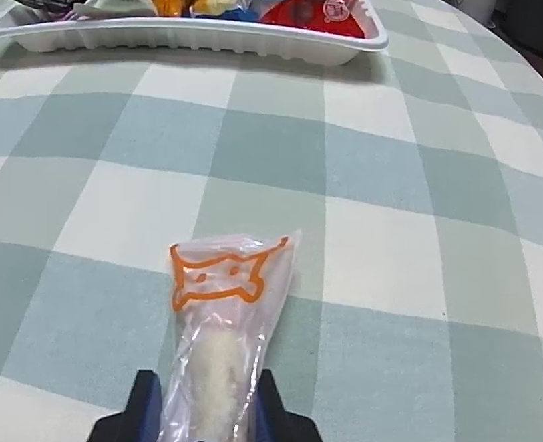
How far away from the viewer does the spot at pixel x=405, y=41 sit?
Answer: 31.2 centimeters
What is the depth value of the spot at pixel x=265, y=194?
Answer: 18.3 centimeters
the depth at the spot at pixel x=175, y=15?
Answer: 25.0 centimeters
